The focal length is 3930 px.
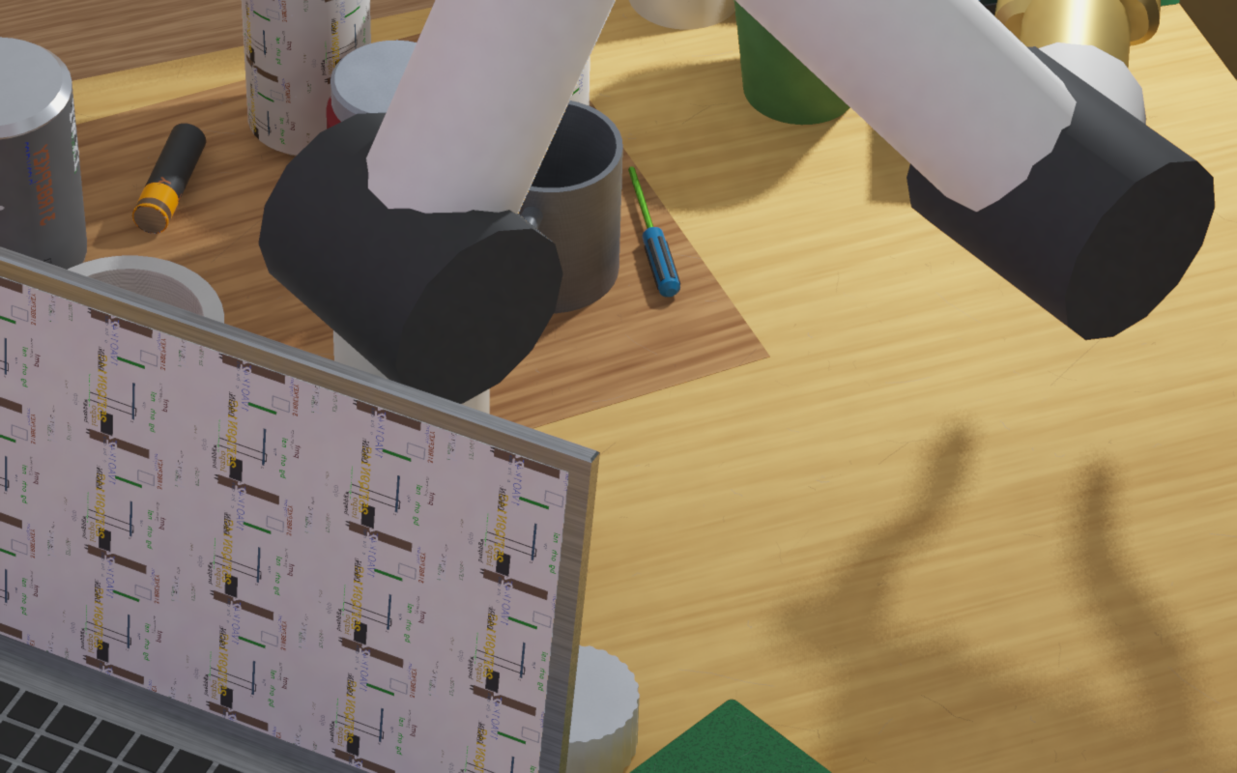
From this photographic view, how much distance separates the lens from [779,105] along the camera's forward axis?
6.551 ft

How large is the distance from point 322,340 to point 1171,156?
0.467 m

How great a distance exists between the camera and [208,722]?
1.683 meters

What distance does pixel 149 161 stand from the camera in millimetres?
1971

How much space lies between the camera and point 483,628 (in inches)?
62.50

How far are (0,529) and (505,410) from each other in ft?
0.905

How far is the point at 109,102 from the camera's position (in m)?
2.004

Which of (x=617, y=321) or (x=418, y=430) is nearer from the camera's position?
(x=418, y=430)

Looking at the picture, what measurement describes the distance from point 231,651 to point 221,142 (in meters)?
0.405

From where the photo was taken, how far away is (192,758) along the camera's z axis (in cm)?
167.0

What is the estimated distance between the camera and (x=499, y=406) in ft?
6.067

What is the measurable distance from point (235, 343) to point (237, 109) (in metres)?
0.455

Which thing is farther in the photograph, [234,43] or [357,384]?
[234,43]

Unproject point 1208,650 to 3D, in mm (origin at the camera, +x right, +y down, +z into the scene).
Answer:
(262, 117, 1747)

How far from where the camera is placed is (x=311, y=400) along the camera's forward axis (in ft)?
5.131

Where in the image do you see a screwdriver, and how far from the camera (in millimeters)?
[656, 247], 1916 millimeters

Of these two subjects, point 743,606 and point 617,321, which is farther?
point 617,321

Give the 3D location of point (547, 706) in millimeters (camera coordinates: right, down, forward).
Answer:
(-29, 130, 1595)
